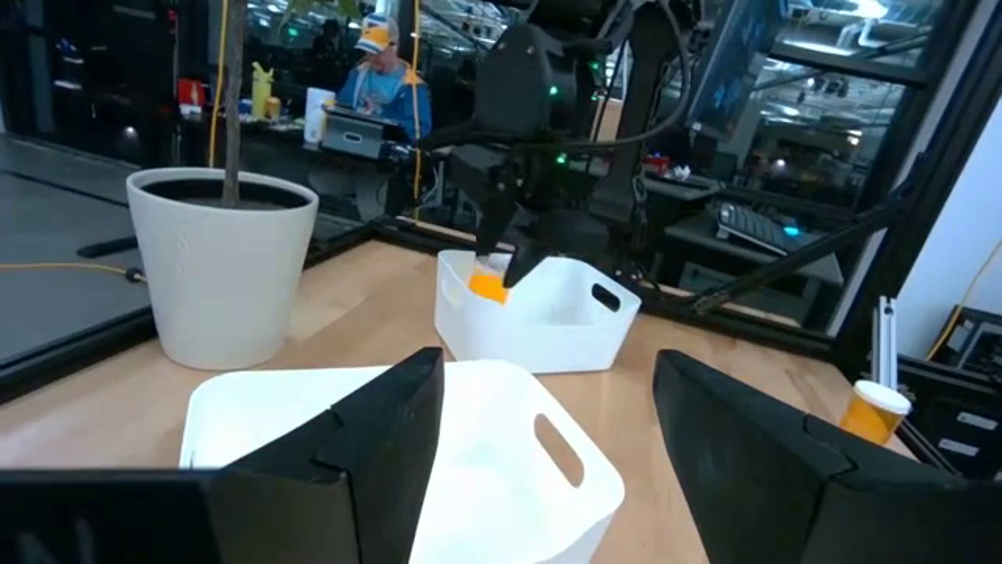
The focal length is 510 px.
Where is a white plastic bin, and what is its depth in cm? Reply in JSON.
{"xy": [551, 331], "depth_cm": 47.7}
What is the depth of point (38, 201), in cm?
288.5
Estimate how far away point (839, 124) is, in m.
2.784
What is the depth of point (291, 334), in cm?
49.1
